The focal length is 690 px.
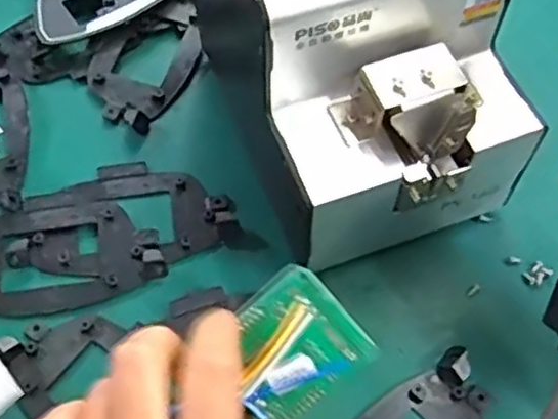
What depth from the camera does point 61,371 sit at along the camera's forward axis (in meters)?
0.353

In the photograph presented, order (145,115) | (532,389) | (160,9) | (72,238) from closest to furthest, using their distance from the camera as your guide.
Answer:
(532,389) < (72,238) < (145,115) < (160,9)

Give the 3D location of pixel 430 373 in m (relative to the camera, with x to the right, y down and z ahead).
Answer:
(0.077, 0.084, 0.353)

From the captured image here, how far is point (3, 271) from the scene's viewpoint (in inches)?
14.93

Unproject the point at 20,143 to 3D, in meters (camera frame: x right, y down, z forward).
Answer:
(-0.157, -0.040, 0.420)

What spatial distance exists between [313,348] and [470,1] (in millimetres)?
175

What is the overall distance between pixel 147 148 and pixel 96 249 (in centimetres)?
7.5

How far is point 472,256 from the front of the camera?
38.7 centimetres

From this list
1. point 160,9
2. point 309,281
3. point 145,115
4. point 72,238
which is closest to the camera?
point 309,281

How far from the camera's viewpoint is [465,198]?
37.0 cm

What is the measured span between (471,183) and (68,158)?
0.236 metres

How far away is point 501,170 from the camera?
365mm

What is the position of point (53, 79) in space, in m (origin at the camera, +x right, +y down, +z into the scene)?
(-0.147, -0.085, 0.451)

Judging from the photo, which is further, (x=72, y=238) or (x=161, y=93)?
(x=161, y=93)

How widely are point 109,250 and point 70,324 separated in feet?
0.150

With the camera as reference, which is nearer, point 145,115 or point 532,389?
point 532,389

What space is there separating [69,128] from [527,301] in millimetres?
288

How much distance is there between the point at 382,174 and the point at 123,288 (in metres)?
0.154

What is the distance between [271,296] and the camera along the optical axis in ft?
0.929

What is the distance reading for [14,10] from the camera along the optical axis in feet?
1.604

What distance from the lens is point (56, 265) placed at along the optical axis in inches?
15.07

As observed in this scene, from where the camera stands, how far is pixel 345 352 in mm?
284
